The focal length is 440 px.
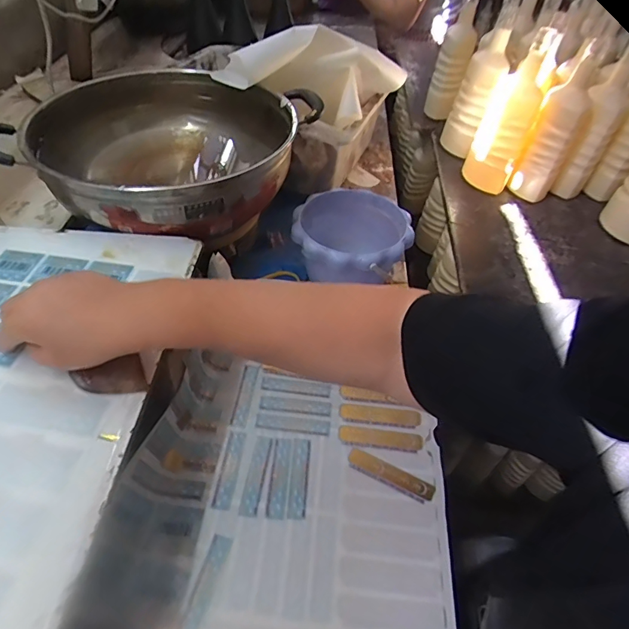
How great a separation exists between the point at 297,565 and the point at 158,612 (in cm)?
12.3

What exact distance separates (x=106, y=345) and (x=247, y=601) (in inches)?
10.11

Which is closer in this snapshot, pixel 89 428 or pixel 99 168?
pixel 89 428

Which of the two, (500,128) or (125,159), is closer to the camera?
(125,159)

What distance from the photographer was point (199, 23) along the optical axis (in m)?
1.05

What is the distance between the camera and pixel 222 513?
428 millimetres

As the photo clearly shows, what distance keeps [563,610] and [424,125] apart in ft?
3.24

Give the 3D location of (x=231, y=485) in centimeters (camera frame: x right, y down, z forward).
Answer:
(-8.5, 17.5, 44.7)

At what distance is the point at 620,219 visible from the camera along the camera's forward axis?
0.75 metres

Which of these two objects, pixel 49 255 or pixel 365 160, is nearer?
pixel 49 255

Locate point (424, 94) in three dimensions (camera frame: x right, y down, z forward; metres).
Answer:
(0.266, -0.529, 1.051)

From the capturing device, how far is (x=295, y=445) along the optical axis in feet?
1.57

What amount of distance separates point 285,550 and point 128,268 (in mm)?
327

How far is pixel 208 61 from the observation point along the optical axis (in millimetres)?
933

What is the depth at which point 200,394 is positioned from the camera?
51.1cm

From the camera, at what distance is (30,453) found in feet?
1.10

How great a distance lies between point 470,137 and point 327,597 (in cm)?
76.6

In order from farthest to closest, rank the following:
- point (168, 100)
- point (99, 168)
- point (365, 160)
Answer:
point (365, 160) > point (168, 100) > point (99, 168)

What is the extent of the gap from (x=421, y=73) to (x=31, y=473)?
138.8 cm

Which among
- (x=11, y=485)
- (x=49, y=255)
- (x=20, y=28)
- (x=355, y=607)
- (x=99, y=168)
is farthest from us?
(x=20, y=28)

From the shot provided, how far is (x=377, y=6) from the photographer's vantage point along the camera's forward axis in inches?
64.14

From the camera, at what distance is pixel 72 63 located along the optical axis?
1042mm

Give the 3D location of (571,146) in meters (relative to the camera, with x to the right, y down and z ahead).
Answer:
(0.431, -0.281, 0.731)
